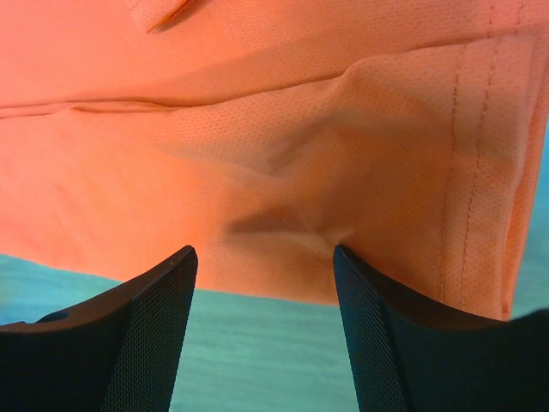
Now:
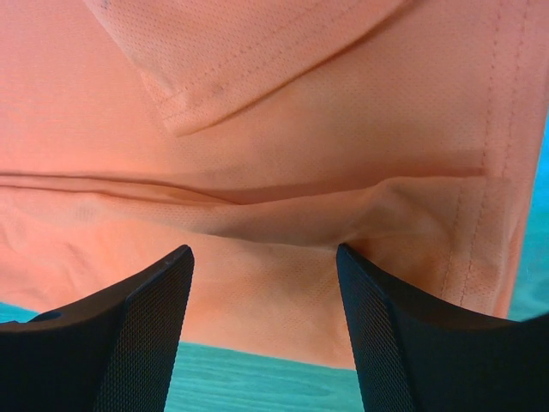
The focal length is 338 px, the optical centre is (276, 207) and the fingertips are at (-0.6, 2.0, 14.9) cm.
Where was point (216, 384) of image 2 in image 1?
[221, 352]
